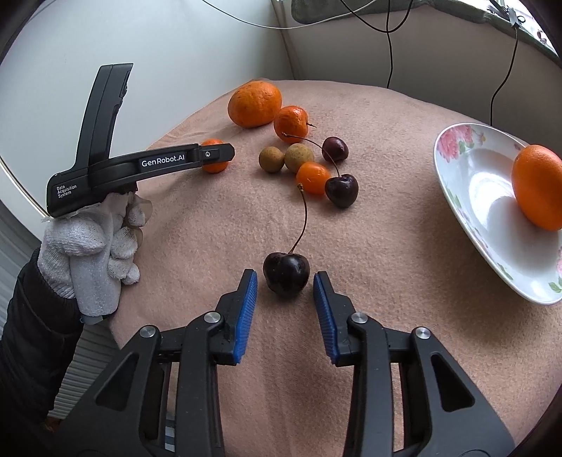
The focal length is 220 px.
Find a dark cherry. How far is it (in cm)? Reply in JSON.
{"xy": [342, 189], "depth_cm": 14.6}
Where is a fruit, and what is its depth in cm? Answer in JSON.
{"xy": [254, 105], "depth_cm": 23.1}
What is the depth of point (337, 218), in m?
0.15
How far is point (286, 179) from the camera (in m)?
0.19
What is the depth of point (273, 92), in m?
0.24
